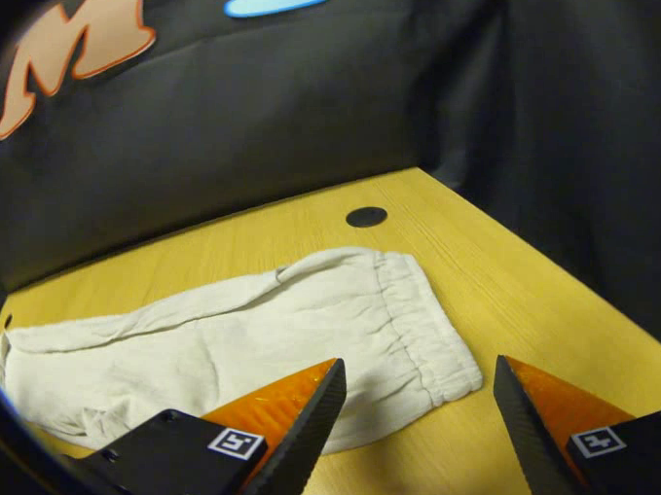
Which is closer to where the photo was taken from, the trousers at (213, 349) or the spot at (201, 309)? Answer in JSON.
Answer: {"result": "trousers at (213, 349)"}
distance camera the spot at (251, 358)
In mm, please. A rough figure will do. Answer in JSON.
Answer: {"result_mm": 212}
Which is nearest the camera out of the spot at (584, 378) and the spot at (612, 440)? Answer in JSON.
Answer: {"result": "spot at (612, 440)"}
